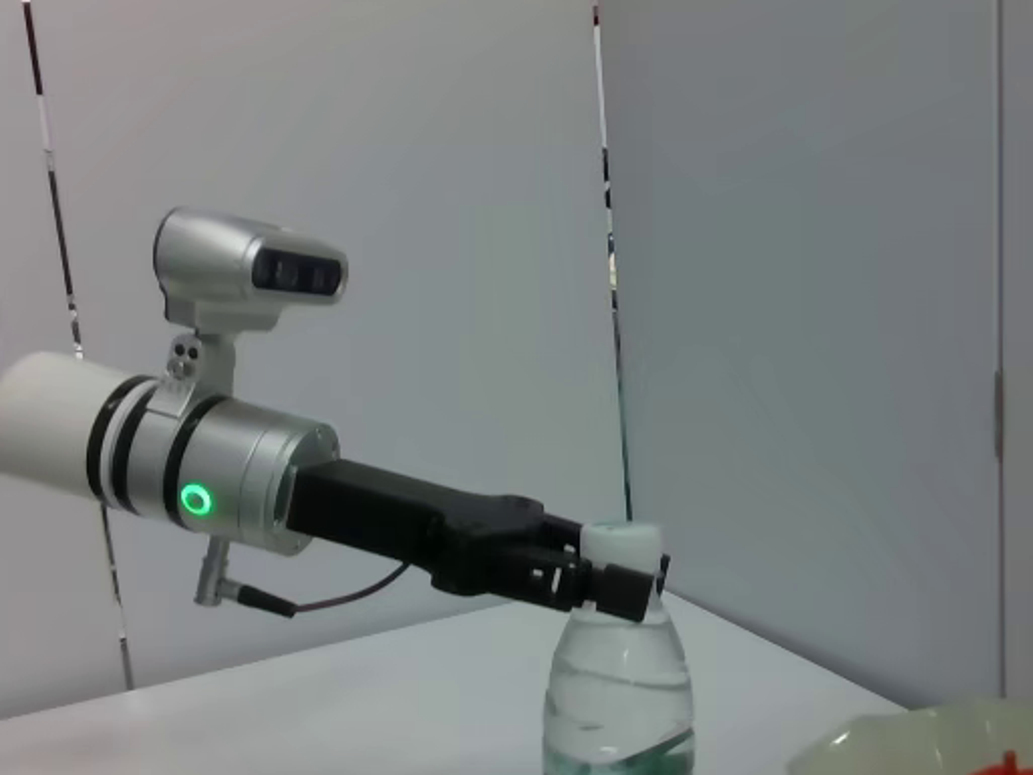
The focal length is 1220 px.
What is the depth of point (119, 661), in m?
0.879
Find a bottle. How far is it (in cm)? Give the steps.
Location: (617, 711)
Edge pixels: (544, 751), (693, 751)
Span in the image = 693 - 544 = 149 px
Real span ≈ 5.6 cm
Distance from the camera = focal length × real span / span in the image = 1220 × 5.6 / 149 = 45.9 cm
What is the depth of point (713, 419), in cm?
90.4
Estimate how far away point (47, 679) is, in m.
0.858
